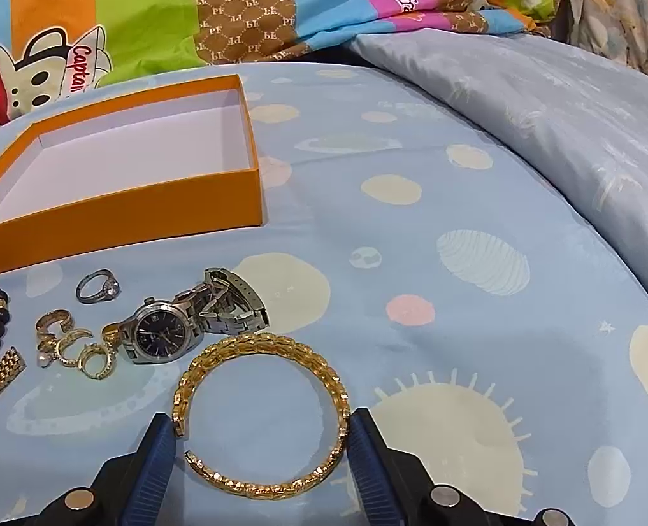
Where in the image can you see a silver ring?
(97, 286)

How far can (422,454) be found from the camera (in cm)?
11.2

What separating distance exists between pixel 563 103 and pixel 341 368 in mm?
379

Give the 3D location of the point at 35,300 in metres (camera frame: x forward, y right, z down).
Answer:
(0.156, -0.140, 0.013)

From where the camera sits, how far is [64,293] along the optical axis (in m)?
0.159

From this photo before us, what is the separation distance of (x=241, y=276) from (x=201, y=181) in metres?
0.049

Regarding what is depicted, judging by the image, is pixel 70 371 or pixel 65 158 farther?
pixel 65 158

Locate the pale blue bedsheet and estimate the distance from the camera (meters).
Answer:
[483, 311], 0.158 meters

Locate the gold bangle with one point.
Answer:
[263, 416]

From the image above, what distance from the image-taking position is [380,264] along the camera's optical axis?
0.580 ft

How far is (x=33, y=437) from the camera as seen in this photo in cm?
10.5

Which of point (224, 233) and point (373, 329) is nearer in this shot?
point (373, 329)

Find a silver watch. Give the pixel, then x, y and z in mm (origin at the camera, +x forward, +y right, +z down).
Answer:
(190, 321), at (139, -49, 21)

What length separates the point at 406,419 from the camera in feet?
0.397

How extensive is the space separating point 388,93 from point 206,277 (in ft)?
1.017

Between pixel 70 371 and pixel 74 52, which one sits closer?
pixel 70 371

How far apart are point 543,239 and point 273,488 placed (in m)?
0.189

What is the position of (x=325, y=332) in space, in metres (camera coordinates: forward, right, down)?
(0.147, 0.001, 0.026)

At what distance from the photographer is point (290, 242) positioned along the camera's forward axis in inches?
7.33

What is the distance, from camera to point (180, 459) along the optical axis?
0.351 ft

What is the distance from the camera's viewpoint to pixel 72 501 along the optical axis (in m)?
0.056

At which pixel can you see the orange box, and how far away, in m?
[100, 216], 0.170 m
